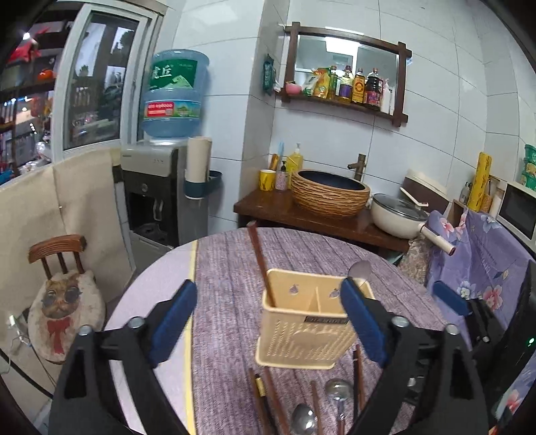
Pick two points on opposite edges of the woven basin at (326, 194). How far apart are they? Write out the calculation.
Physical size ≈ 33.8 cm
Edges: (291, 185), (365, 204)
Size in the image = √((365 - 291)² + (204 - 185)²) = 76 px
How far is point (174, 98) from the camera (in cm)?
60.8
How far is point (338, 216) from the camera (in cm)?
84.5
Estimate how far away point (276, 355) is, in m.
0.256
